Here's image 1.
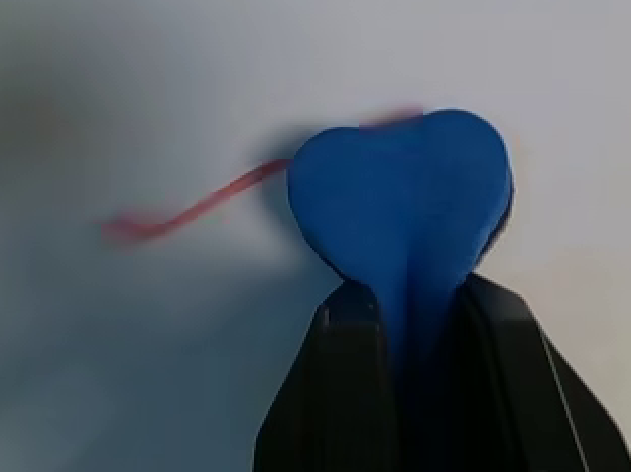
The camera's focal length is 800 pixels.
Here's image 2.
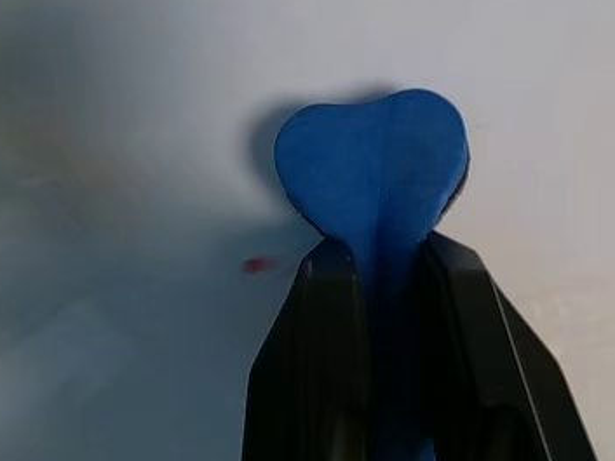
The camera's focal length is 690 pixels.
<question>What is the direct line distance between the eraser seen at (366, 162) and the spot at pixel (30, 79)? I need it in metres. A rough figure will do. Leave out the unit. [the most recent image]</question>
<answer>0.11</answer>
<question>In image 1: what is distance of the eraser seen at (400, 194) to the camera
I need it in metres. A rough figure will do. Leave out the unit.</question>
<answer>0.14</answer>
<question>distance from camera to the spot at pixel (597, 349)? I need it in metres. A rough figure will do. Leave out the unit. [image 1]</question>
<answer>0.16</answer>
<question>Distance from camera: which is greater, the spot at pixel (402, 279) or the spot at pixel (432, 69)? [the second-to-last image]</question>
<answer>spot at pixel (432, 69)</answer>
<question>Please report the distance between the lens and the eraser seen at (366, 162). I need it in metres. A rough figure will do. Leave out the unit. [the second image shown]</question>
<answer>0.14</answer>
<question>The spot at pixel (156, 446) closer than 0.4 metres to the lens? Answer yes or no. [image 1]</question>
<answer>yes</answer>
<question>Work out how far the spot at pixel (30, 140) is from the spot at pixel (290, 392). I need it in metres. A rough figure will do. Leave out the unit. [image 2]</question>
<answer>0.14</answer>
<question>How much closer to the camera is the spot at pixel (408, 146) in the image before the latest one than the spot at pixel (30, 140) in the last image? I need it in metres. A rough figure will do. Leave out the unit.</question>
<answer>0.05</answer>
